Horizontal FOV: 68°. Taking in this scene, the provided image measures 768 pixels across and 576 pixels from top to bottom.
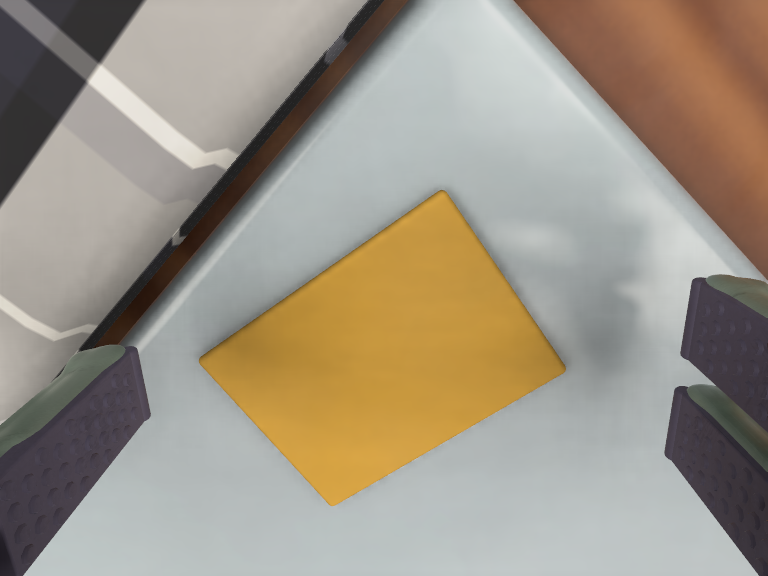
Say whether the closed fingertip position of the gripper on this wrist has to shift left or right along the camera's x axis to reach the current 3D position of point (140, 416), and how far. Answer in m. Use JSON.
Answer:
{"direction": "left", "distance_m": 0.061}

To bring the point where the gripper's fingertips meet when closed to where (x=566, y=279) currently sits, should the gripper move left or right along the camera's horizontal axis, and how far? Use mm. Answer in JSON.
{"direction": "right", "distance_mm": 42}

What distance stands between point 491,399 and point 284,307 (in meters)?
0.061

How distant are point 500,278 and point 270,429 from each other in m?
0.076

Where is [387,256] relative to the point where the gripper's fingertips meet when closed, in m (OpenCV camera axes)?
(-0.004, -0.028, 0.011)

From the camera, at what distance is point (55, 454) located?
98 mm

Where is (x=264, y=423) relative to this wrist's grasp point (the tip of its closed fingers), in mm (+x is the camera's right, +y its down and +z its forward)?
(-38, 18, 29)

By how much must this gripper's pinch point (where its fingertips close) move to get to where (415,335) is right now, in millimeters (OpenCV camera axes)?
(3, -7, 18)

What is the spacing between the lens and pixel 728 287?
11.0 cm

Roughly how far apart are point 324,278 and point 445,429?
0.055 meters

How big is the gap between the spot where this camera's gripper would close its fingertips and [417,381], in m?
0.024

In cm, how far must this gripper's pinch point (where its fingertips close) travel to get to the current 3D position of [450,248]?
3.3

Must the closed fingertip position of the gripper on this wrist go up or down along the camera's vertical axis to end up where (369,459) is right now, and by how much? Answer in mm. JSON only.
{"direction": "down", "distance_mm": 29}

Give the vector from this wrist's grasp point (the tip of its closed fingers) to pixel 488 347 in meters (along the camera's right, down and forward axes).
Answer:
(0.022, -0.004, 0.019)

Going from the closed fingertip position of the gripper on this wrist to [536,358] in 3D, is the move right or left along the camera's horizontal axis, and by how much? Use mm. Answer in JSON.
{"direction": "right", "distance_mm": 35}

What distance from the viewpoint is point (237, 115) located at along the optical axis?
0.395 ft

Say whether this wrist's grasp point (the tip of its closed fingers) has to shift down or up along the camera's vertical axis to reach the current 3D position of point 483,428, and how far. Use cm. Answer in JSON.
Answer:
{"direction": "down", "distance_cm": 2.0}

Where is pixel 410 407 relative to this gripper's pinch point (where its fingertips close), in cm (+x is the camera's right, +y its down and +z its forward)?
(0.2, 1.3, 2.6)

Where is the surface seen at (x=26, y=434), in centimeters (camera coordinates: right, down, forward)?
(-6.0, 2.5, 9.5)

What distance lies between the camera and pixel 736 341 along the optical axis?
10.3cm
